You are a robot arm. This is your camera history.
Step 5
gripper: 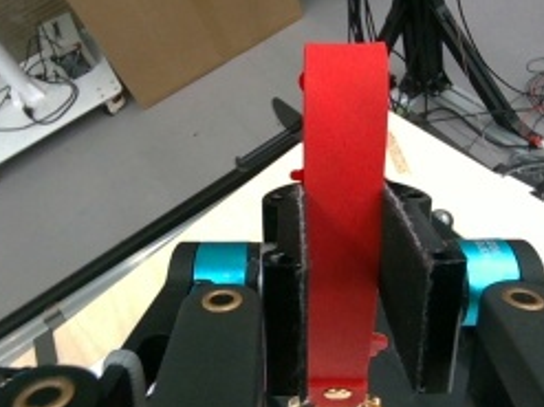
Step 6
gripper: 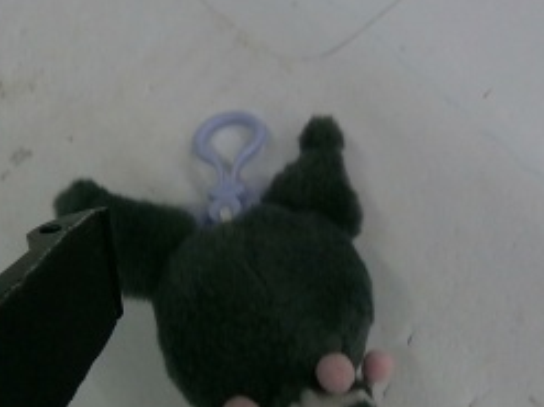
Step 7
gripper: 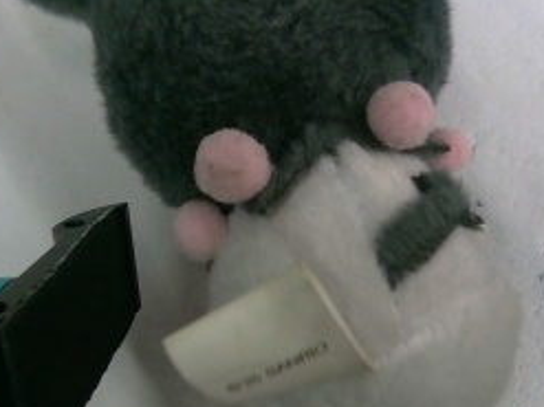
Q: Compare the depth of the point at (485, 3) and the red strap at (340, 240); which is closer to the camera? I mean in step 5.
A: red strap at (340, 240)
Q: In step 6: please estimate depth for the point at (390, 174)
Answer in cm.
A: 18
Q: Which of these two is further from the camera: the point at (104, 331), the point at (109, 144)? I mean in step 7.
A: point at (109, 144)
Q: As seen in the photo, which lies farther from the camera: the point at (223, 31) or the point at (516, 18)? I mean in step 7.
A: point at (516, 18)
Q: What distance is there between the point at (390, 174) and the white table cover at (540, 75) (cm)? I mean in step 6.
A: 7
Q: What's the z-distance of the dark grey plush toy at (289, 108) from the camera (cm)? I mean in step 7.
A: 6
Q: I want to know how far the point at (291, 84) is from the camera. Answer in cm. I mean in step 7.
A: 6
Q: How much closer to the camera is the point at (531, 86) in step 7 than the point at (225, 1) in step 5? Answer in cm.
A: 165
